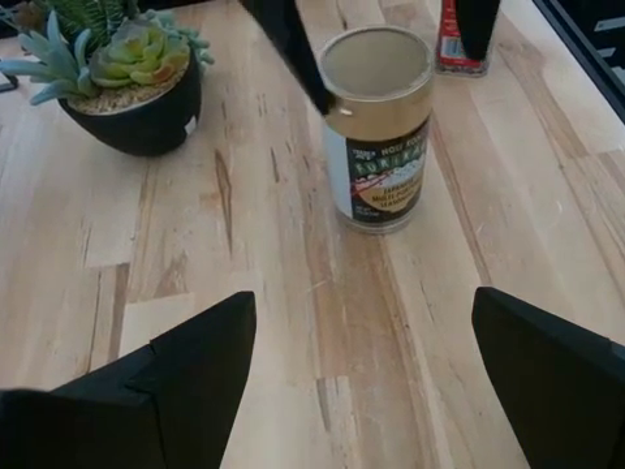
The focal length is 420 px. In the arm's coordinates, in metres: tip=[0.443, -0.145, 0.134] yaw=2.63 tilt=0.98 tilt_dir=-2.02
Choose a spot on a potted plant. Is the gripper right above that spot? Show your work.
Potted plant: pixel (121, 63)
Where the gripper would land: (371, 428)
Offset right in the image ≈ -0.154 m
Offset up in the image ≈ 0.211 m
Image right, in the arm's axes = (cos(yaw), sin(yaw)) = (cos(2.63), sin(2.63)) = (-0.872, 0.490)
Image up, in the arm's axes = (-sin(yaw), cos(yaw)) = (-0.490, -0.872)
Move = offset right · image right + offset up · image up = -0.154 · (-0.872, 0.490) + 0.211 · (-0.490, -0.872) = (0.031, -0.259) m
New position = tip + move = (0.443, -0.145) + (0.031, -0.259) = (0.474, -0.404) m
Distance to move = √(0.031² + (-0.259)²) = 0.261 m
Lined up (within 0.02 m)? 0.261 ≥ 0.02, so no
